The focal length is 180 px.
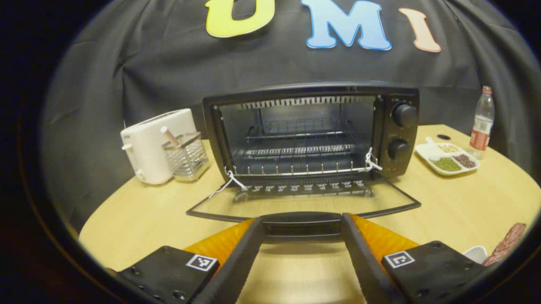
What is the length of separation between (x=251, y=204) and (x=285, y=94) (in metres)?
0.224

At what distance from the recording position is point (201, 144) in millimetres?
456

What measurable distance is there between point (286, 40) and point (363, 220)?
678mm

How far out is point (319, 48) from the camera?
519 millimetres

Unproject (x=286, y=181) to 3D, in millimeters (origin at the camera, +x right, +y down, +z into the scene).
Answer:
(28, 62, 319)

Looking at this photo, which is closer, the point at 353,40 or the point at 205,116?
the point at 205,116

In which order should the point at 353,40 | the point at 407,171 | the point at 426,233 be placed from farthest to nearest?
the point at 353,40
the point at 407,171
the point at 426,233

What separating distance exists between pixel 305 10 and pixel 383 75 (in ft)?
1.466

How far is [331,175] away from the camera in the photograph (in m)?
0.295

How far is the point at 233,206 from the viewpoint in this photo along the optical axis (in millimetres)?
307

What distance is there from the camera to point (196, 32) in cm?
51.9

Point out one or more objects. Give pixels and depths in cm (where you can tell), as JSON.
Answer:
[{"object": "black electric oven", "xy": [311, 132]}, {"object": "black door handle", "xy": [301, 219], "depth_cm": 14.6}, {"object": "white dish", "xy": [475, 254]}, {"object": "plastic bottle", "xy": [482, 123]}, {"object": "wooden table", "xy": [481, 202]}, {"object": "mesh utensil holder", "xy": [185, 156]}]

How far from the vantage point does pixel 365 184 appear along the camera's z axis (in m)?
0.293

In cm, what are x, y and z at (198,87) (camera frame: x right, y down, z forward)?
(-30.8, -29.0, 62.7)

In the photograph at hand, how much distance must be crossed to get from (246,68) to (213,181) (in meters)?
0.475

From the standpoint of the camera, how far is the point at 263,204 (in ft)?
0.985

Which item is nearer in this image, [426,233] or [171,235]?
[426,233]

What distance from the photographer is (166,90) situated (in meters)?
0.628
